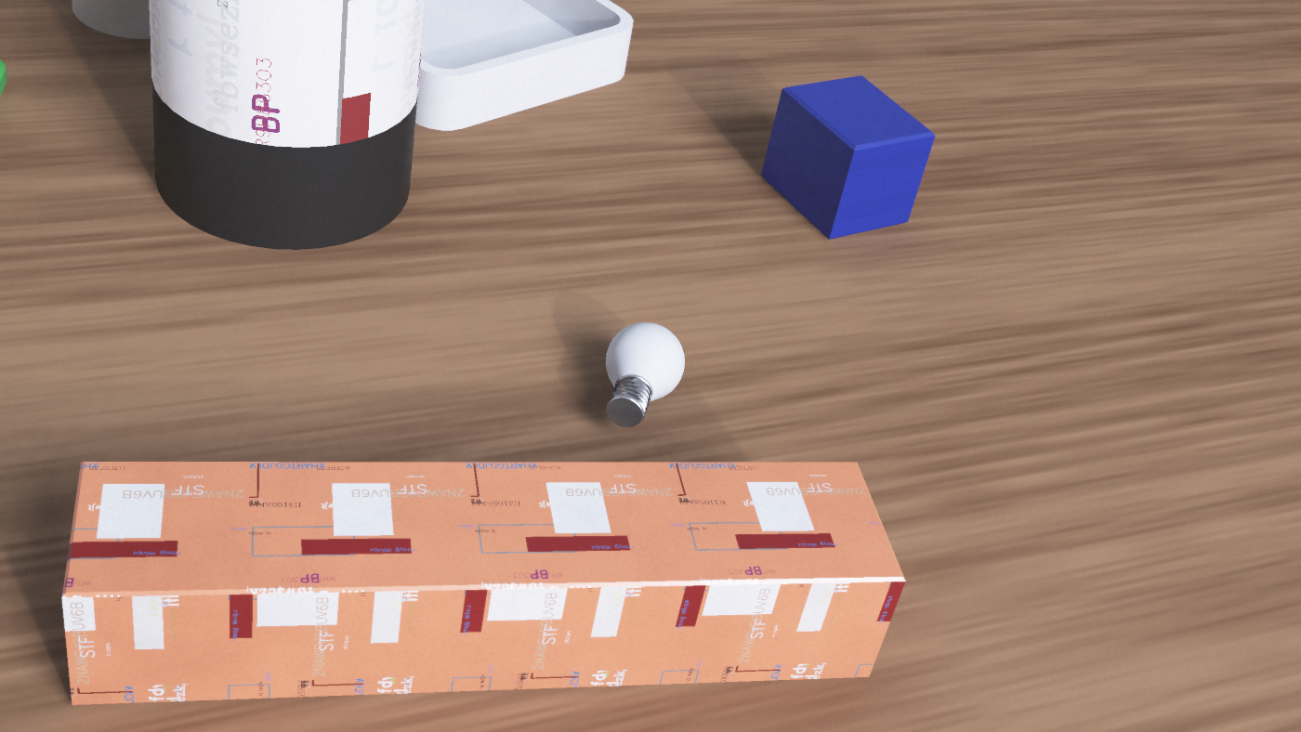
[INFO] direct distance the bulb at pixel <641, 370>–the block at pixel <846, 155>: 13.9 centimetres
[INFO] the box at pixel <467, 577> span: 20.0 centimetres
[INFO] the box at pixel <467, 577> grasp width: 5.7 centimetres
